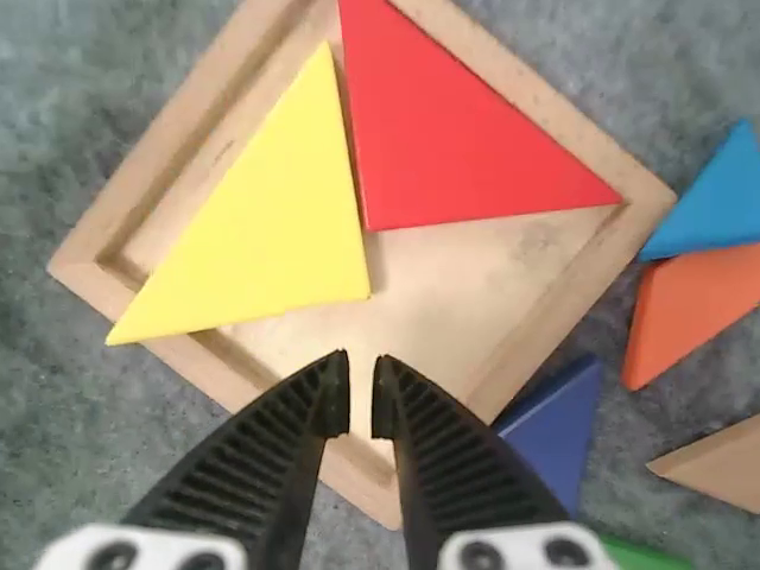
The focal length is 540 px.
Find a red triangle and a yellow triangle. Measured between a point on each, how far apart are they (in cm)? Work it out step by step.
Red triangle: at (451, 132), depth ~ 14.2 cm
Yellow triangle: at (261, 226), depth ~ 14.6 cm
Offset in the image plane ~ 5.6 cm
Depth offset = 14.6 - 14.2 = 0.4 cm
Straight-line distance = sqrt(offset in the image plane**2 + depth offset**2) = sqrt(5.6**2 + 0.4**2) = 5.6 cm
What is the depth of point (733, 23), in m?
0.150
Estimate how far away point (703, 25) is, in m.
0.150
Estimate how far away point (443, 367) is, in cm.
15.7
